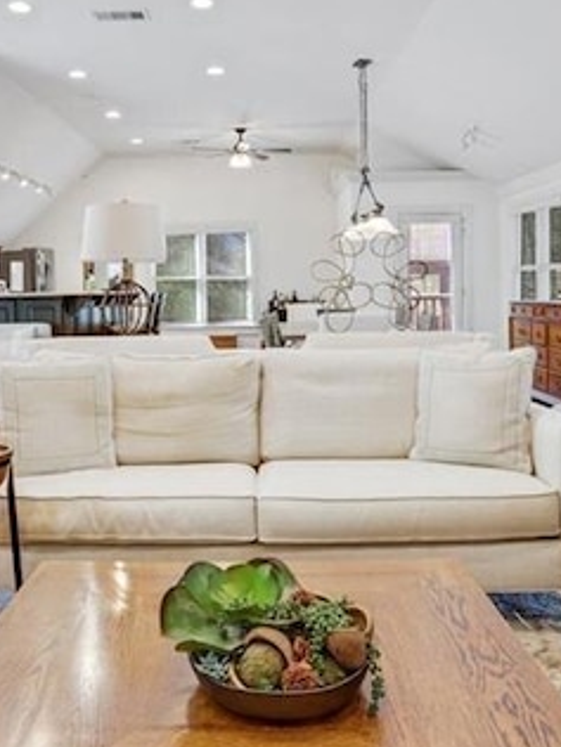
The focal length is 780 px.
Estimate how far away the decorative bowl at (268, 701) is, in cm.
124.9
